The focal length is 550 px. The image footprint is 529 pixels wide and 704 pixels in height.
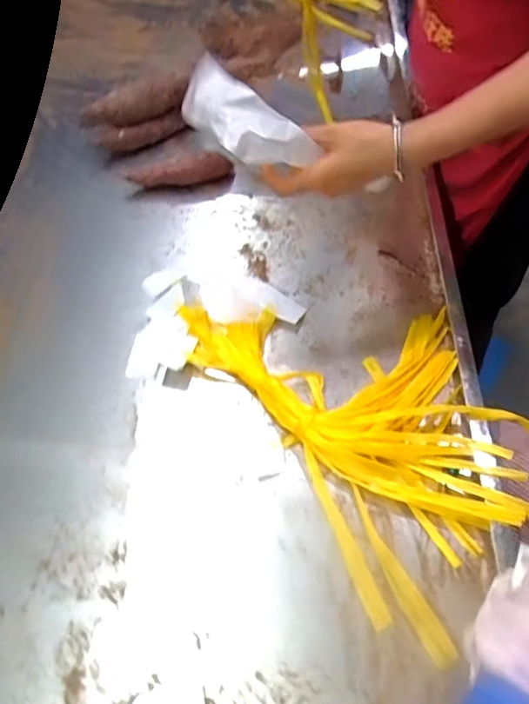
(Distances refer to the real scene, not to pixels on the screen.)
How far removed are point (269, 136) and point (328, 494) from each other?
368mm

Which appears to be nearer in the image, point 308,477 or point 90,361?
point 308,477

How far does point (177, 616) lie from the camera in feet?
1.79

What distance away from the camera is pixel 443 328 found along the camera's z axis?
68.2 cm

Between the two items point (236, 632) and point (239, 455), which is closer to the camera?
point (236, 632)

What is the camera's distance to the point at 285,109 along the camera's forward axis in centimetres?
91.9

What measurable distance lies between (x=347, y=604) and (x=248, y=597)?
0.322 feet

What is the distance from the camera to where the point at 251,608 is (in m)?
0.54

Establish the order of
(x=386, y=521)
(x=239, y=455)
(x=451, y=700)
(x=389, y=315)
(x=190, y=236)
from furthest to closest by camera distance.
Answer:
(x=190, y=236)
(x=389, y=315)
(x=239, y=455)
(x=386, y=521)
(x=451, y=700)

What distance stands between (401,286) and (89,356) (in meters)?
0.41

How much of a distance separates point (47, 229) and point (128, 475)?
1.318 ft

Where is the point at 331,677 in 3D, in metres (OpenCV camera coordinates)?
(0.063, 0.303, 0.510)

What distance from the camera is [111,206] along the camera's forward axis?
2.686 feet

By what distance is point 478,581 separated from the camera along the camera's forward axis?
53.6 cm

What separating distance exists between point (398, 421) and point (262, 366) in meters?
0.17

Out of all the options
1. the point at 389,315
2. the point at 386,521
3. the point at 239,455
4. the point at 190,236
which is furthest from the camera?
the point at 190,236

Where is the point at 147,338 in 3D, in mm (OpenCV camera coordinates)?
(-150, -17, 705)

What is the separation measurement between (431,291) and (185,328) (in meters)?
0.32

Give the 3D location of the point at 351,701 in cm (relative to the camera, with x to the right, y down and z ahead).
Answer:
(7.9, 31.8, 49.9)

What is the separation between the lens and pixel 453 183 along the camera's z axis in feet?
2.94

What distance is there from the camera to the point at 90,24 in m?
1.06

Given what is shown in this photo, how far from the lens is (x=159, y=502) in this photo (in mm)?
609

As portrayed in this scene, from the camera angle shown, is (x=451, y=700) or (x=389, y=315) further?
(x=389, y=315)
